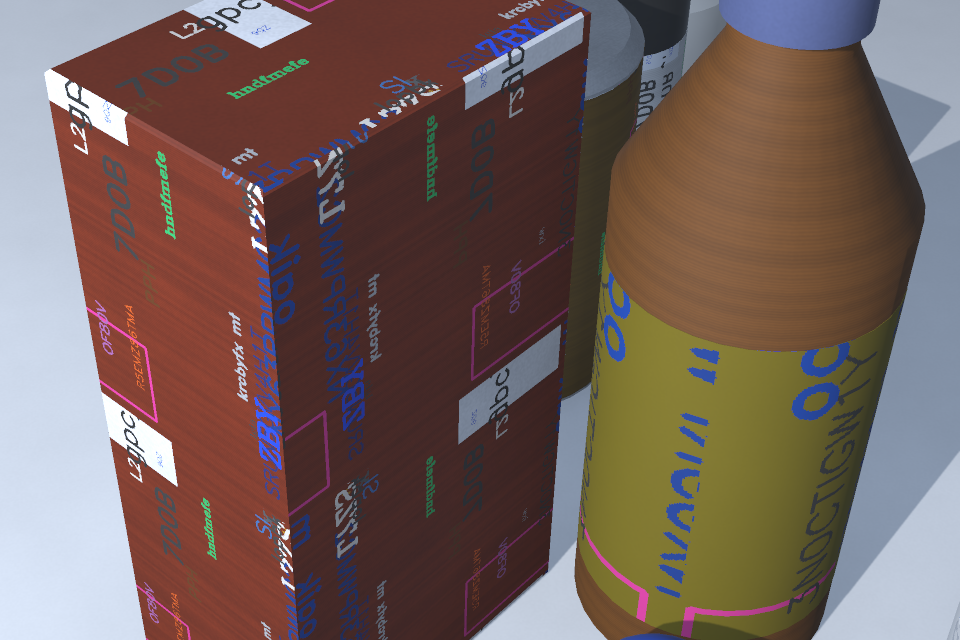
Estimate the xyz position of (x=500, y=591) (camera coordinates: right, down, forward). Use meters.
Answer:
(0.005, 0.068, 0.378)

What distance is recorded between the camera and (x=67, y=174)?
0.284 m

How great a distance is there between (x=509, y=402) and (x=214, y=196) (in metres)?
0.107

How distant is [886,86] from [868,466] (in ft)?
0.711

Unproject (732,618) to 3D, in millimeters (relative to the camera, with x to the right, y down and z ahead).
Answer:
(59, 70, 356)

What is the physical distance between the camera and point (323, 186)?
9.98 inches

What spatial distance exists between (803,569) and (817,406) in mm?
54

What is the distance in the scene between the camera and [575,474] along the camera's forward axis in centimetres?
42.5

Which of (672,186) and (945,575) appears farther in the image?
(945,575)

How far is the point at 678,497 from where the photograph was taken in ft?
1.101

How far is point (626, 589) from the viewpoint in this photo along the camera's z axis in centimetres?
36.4

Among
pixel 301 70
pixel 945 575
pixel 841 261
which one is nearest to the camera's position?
pixel 301 70

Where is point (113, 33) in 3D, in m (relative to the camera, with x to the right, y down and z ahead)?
(-0.148, -0.115, 0.612)

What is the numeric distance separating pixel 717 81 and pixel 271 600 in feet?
0.452

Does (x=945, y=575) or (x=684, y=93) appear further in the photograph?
(x=945, y=575)

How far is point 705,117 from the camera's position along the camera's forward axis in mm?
296

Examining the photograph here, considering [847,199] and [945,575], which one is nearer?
[847,199]

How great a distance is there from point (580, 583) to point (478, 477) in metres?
0.060

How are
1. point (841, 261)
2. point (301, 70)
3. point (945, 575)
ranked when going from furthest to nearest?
point (945, 575) > point (841, 261) > point (301, 70)

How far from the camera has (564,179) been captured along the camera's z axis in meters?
0.314

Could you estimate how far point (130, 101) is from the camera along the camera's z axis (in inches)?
10.35

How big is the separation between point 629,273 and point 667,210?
0.019 m

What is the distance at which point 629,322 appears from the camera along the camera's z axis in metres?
0.320
